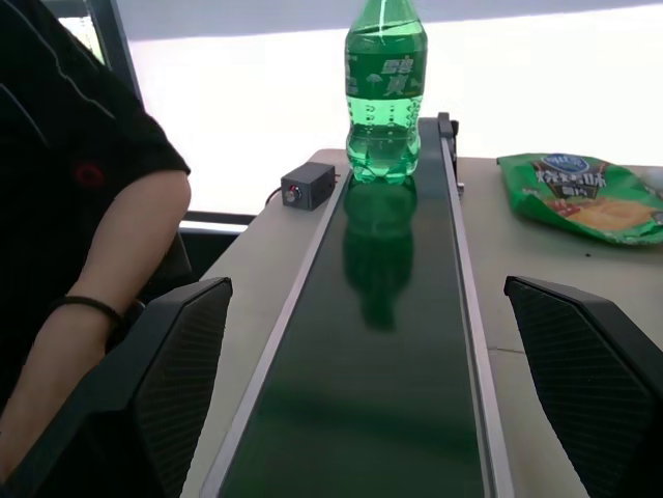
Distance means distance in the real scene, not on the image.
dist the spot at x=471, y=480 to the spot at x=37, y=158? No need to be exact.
47 cm
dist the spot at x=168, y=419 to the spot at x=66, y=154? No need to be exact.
46 cm
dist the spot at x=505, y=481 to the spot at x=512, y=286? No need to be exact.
7 cm
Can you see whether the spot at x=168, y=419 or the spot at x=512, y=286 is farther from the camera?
the spot at x=512, y=286
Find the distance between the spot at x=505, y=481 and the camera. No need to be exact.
13 cm
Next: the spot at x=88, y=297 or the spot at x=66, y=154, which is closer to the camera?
the spot at x=88, y=297
